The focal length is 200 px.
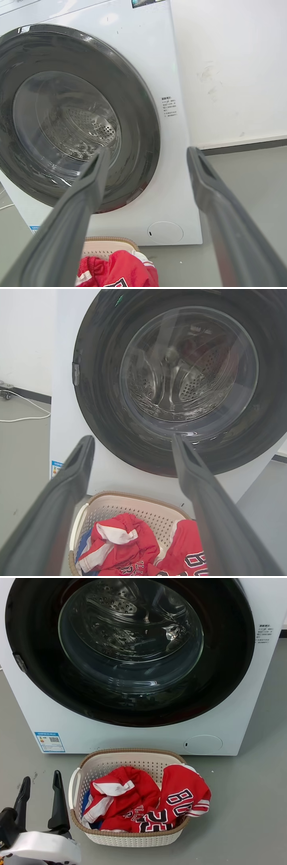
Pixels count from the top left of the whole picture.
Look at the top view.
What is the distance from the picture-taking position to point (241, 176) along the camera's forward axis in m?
0.925

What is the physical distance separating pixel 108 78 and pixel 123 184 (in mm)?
261

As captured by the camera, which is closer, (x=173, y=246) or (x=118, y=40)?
(x=118, y=40)

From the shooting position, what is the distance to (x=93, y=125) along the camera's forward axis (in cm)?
53.9

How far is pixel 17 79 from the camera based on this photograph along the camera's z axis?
17.97 inches

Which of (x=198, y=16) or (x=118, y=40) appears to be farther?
(x=198, y=16)

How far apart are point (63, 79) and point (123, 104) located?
0.159m

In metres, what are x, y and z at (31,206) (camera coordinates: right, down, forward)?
(-0.379, 0.212, 0.661)

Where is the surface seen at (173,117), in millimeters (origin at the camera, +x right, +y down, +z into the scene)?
(67, -60, 451)

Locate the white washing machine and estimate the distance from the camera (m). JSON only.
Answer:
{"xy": [170, 167], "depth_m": 0.512}

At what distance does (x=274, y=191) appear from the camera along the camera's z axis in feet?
2.618

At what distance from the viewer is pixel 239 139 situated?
108.4 cm

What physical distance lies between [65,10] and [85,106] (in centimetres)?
20.6

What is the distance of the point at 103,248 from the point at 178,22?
953mm

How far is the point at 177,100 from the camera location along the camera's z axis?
1.421 ft

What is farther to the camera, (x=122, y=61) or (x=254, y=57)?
(x=254, y=57)

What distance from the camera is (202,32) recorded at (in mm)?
889

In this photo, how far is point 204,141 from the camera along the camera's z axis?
1.128 metres
